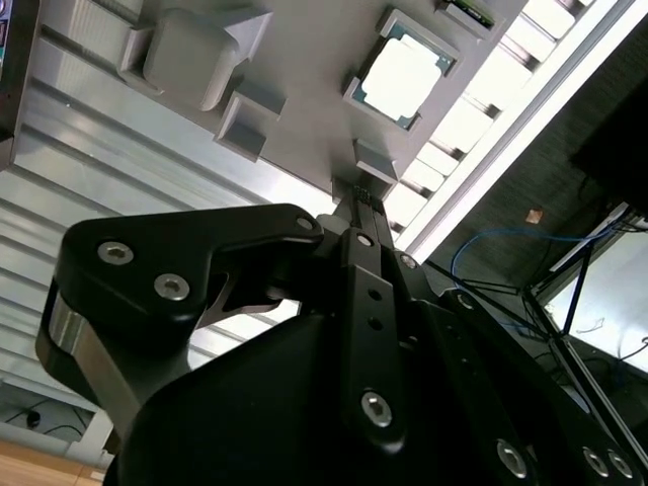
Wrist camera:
<question>So is the spot at x=326, y=114 further from the camera than 25in, would you say? Reply YES or NO.</question>
<answer>NO.</answer>
<question>whats closer to the camera the spot at x=355, y=394 or the spot at x=437, y=332</question>
<answer>The spot at x=355, y=394.</answer>
<question>Estimate depth: the spot at x=417, y=150.</question>
<answer>12.2in.</answer>
<question>What's the z-distance of the spot at x=393, y=25 from the camera?</question>
<answer>10.0in.</answer>
